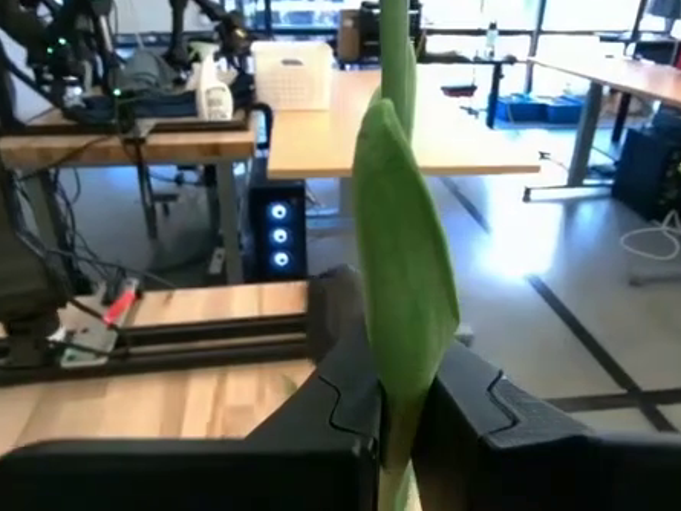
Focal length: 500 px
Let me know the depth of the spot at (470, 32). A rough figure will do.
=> 434 centimetres.
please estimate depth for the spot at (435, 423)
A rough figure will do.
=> 8 centimetres.
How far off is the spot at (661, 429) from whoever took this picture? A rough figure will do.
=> 158 centimetres.
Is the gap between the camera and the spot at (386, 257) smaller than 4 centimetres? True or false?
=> False.
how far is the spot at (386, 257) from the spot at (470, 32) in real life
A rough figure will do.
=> 484 centimetres.
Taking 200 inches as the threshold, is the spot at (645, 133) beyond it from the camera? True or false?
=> False.
